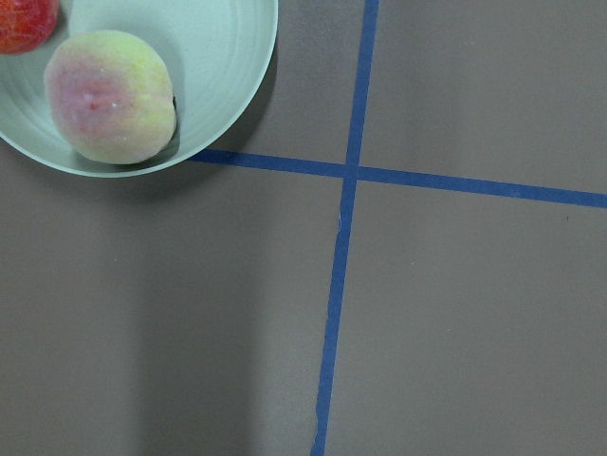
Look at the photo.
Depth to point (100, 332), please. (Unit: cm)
33.4 centimeters
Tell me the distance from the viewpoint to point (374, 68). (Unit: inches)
13.0 inches
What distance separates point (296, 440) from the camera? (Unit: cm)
33.7 centimeters
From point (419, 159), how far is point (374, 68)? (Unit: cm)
7.6 centimeters
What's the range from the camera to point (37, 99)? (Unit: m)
0.315 meters
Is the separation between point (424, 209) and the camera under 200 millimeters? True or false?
False
